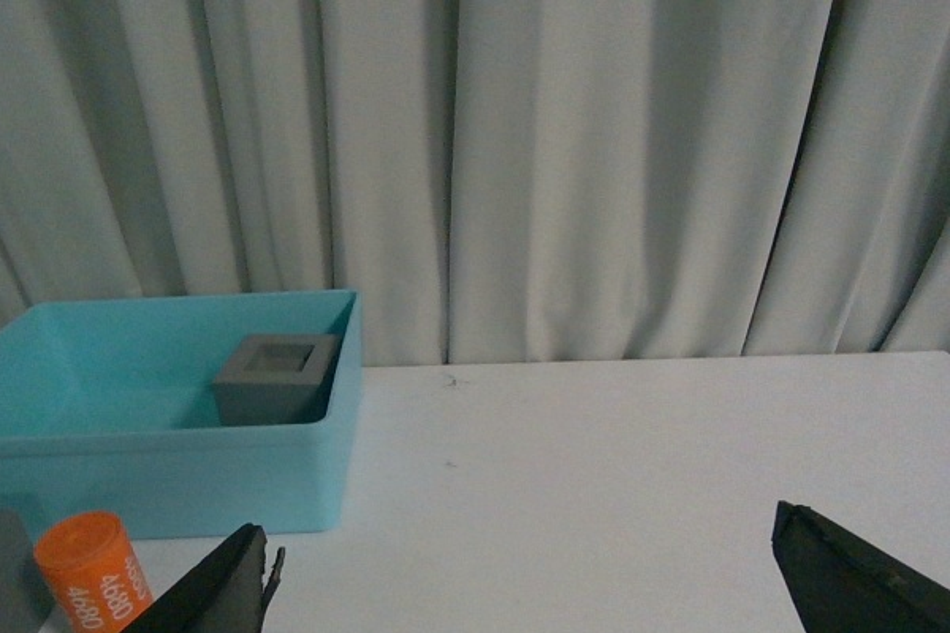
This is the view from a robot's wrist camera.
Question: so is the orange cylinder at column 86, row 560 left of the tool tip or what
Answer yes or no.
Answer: Yes

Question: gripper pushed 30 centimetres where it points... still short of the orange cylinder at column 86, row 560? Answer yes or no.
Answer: No

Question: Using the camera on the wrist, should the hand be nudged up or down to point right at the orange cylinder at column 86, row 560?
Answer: Down

